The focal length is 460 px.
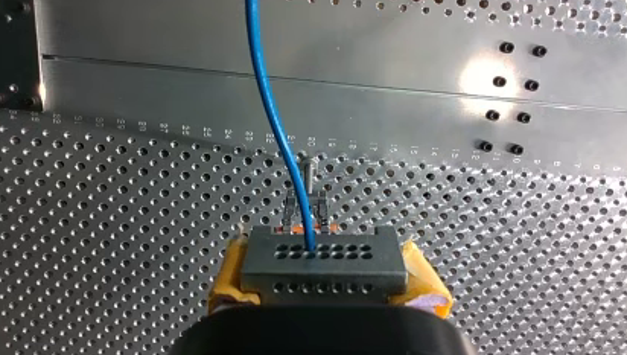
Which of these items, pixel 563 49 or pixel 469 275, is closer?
pixel 563 49

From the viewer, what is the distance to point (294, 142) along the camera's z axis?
1.446 feet

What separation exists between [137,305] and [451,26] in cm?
42.1

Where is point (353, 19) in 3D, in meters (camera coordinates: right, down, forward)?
(0.036, -0.140, 0.410)

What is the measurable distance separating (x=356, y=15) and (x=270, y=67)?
0.293 ft

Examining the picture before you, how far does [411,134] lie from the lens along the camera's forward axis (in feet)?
1.442

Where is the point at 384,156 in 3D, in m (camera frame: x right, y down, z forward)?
(0.069, -0.021, 0.445)

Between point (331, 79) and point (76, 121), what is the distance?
9.47 inches

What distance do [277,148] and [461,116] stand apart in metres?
0.177

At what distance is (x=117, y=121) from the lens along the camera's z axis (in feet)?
1.426

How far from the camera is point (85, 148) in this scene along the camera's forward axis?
442 millimetres

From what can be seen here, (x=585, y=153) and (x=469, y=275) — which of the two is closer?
(x=585, y=153)

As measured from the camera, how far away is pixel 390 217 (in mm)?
463

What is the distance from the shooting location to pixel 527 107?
432mm

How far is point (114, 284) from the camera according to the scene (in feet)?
1.581

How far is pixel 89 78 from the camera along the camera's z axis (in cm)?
42.3

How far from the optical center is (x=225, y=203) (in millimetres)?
458

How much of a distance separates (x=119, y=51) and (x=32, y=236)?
0.211 meters

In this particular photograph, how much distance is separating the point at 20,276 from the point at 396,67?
0.436 metres

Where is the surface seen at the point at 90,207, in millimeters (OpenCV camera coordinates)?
(-221, 30, 458)

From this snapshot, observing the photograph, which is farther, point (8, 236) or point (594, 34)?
point (8, 236)
